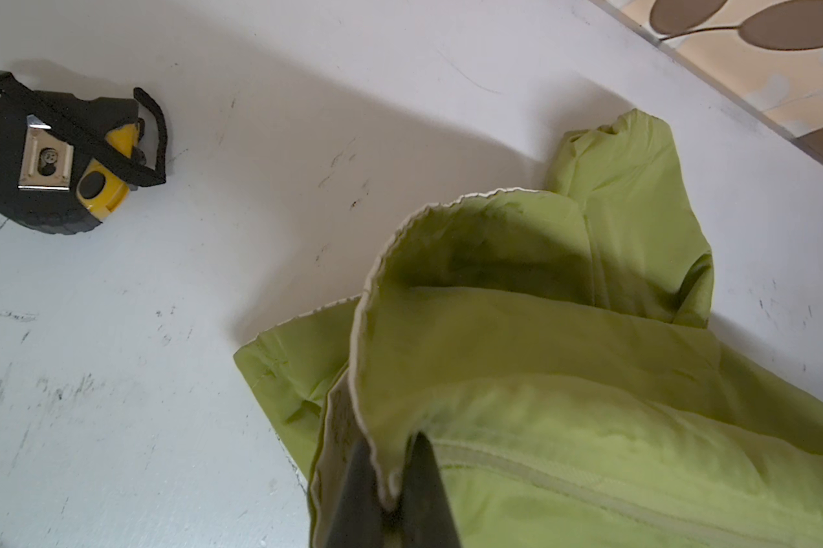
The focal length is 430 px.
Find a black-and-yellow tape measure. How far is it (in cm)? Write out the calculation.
Pixel: (55, 159)
Edges: (59, 232), (75, 97)
Span in pixels = √((75 − 59)² + (232 − 97)²) = 136 px
True span ≈ 6.1 cm
Depth = focal length × true span / span in pixels = 430 × 6.1 / 136 = 19.3 cm
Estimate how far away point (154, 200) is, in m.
0.243
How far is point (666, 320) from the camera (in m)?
0.382
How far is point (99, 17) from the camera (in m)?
0.248
